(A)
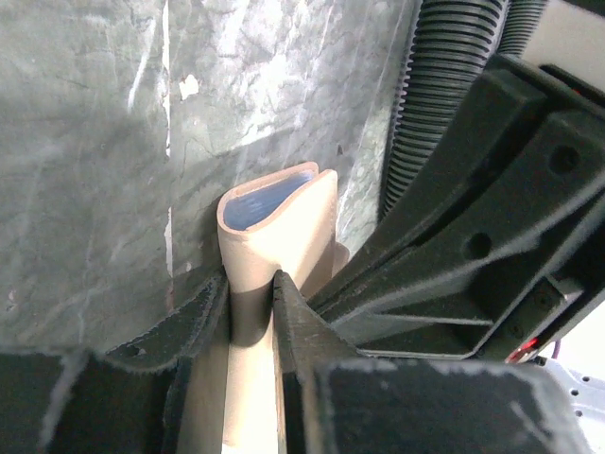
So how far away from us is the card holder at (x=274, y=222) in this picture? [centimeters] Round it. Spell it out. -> Thirteen centimetres.
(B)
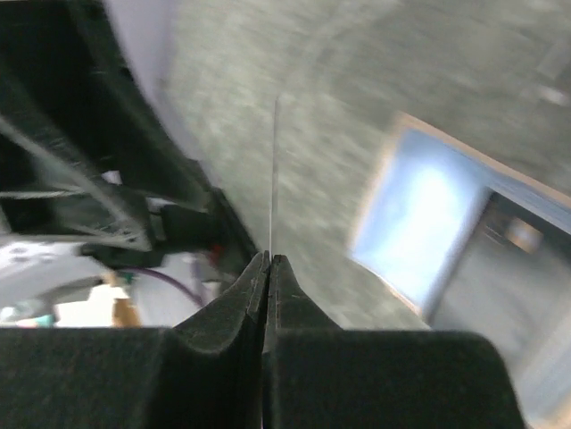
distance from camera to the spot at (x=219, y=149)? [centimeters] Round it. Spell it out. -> Forty-five centimetres.
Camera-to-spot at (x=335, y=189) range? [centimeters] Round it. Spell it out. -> Twenty-nine centimetres.
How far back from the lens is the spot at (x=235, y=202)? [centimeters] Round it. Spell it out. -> Forty-four centimetres.
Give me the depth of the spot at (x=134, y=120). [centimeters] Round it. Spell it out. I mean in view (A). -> Eleven centimetres.
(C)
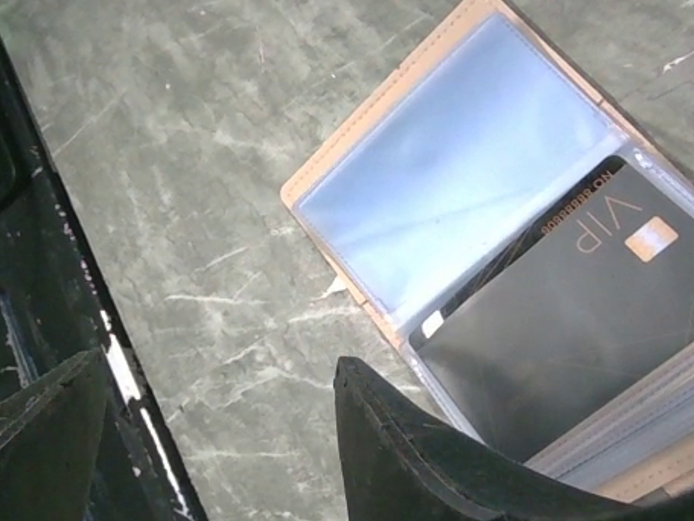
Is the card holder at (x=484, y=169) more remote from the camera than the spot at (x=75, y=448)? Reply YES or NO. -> YES.
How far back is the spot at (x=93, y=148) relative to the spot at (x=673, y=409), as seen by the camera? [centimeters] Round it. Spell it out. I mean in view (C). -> Twelve centimetres.
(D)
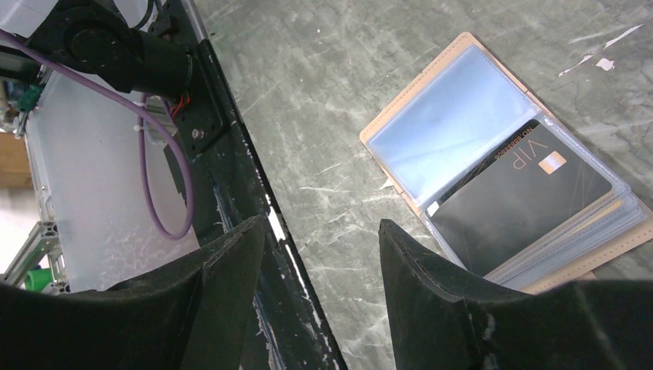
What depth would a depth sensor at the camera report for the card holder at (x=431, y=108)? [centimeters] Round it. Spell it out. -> Twenty-two centimetres.
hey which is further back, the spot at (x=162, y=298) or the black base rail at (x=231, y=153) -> The black base rail at (x=231, y=153).
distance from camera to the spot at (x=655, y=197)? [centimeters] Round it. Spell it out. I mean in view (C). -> Twenty centimetres.
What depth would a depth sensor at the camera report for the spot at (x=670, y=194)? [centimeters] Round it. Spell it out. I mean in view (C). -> Twenty centimetres.
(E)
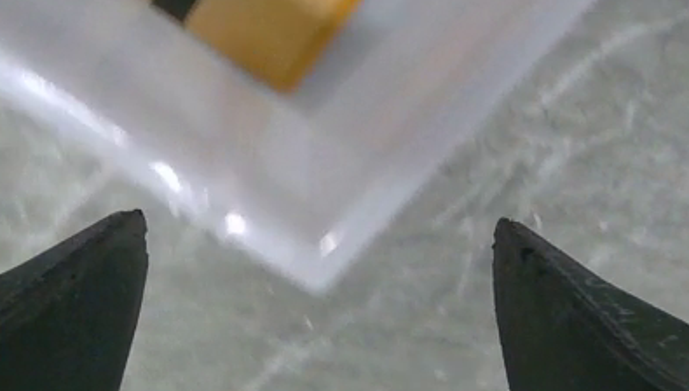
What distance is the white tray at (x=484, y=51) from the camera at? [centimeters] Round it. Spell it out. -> Seventeen centimetres.
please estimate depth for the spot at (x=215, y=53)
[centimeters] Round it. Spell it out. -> Twenty-three centimetres.
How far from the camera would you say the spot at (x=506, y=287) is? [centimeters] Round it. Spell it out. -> Thirteen centimetres.
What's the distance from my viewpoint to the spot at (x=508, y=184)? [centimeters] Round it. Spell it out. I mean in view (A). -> Twelve centimetres.
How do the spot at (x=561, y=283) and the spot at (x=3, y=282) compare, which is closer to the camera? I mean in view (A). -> The spot at (x=3, y=282).
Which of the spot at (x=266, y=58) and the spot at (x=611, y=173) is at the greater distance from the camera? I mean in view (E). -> The spot at (x=611, y=173).
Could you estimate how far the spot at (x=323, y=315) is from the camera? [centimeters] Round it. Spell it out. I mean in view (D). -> Twenty-nine centimetres.
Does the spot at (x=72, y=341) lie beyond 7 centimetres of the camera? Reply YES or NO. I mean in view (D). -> NO.
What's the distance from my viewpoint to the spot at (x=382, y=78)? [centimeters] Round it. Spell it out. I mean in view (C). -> Twenty-six centimetres.
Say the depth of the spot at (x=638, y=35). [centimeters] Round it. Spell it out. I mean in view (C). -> Twenty-two centimetres.
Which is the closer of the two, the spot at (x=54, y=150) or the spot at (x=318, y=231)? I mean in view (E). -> The spot at (x=318, y=231).
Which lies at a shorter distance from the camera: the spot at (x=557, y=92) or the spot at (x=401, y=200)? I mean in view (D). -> The spot at (x=557, y=92).
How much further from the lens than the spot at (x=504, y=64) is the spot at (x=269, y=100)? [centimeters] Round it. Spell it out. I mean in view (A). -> Two centimetres.
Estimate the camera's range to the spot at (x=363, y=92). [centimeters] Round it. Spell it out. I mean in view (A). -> Twenty-three centimetres.
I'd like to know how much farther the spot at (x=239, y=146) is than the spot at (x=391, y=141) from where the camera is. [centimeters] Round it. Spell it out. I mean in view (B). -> Seventeen centimetres.
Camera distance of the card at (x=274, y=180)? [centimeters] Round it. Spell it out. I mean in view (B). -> Thirty-six centimetres.
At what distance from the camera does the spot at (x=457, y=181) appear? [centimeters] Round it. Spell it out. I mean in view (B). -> Twenty-one centimetres.
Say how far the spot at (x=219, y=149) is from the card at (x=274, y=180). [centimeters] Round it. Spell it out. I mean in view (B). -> Twelve centimetres.
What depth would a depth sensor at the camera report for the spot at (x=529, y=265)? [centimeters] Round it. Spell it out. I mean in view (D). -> Nineteen centimetres.
